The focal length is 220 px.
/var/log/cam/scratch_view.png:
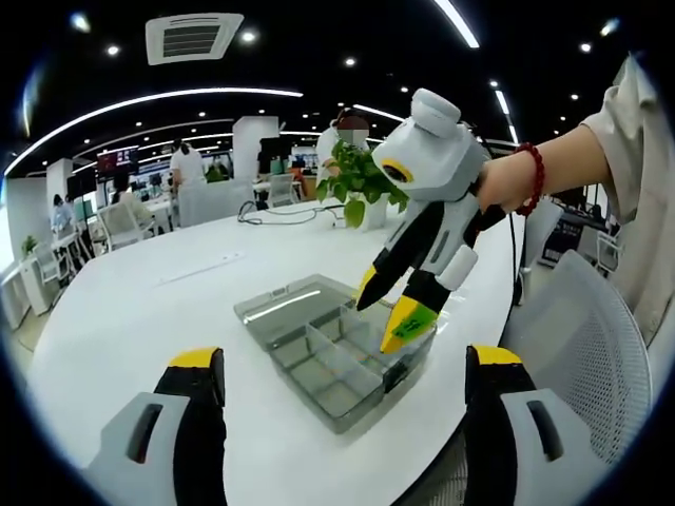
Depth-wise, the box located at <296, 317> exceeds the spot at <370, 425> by 121mm.
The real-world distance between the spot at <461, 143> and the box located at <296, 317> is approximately 270mm.
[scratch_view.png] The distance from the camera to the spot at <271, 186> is 2888mm.
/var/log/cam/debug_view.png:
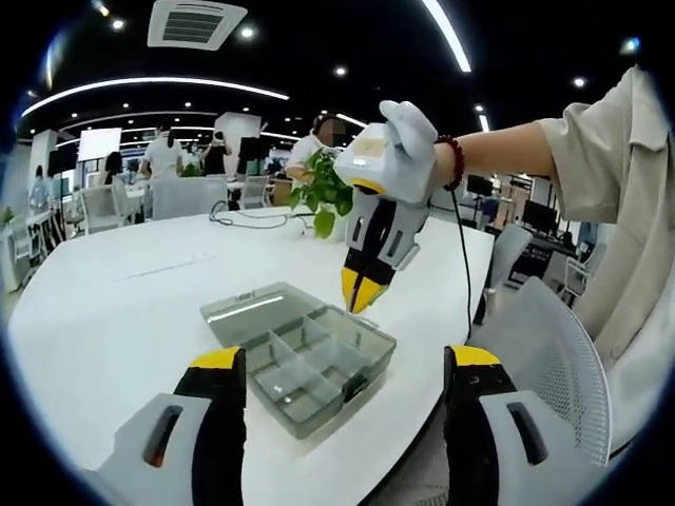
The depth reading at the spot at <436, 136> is 136mm.
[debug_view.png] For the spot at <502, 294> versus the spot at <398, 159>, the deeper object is the spot at <502, 294>.
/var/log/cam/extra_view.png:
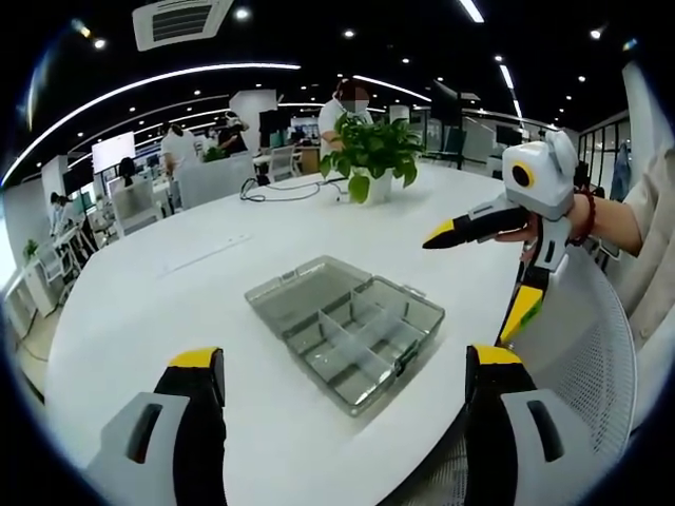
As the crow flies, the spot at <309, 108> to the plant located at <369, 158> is 5503mm.
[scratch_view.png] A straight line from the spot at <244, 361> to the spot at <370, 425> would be 170mm long.
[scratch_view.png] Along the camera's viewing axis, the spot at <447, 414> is 162mm out.
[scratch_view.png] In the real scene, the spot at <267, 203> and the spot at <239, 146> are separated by 2887mm, point to point.
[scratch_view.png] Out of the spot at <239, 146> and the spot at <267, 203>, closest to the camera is the spot at <267, 203>.
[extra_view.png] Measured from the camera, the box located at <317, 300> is 297mm away.
